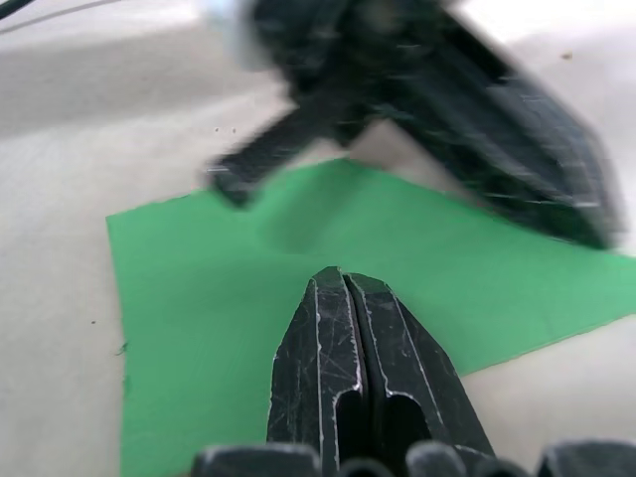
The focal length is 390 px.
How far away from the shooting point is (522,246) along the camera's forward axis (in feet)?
0.345

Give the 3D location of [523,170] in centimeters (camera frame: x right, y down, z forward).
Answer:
(4.8, -1.5, 9.1)

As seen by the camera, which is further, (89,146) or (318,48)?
(89,146)

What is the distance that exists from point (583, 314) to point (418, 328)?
0.053 m

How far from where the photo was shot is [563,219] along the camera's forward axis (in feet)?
0.314

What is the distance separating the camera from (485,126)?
0.304 ft

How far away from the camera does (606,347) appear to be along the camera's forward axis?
0.296ft

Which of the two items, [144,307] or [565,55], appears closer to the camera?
[144,307]

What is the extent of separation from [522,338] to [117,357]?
0.105 m

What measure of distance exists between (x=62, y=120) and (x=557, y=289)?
7.90 inches

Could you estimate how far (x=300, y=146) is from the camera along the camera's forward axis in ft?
0.301

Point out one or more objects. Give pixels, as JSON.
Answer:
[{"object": "sheet", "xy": [229, 289]}]

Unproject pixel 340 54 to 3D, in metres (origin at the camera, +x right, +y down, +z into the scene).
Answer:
(0.005, -0.044, 0.094)

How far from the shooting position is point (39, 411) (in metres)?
0.099

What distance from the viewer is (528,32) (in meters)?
0.162

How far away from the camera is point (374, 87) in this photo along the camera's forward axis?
100 mm

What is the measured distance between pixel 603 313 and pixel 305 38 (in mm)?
98
